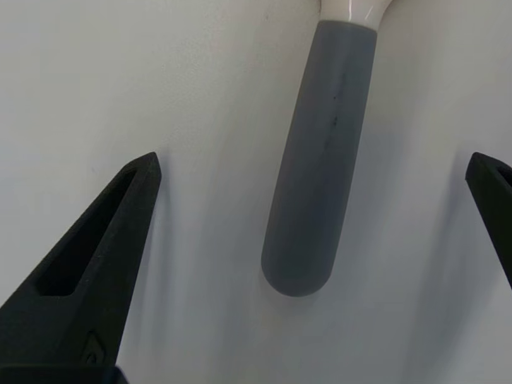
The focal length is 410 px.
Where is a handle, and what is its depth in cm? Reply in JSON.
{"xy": [309, 205], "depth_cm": 11.9}
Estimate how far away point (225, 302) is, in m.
0.151
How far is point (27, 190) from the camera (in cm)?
13.5
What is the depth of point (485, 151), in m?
0.138
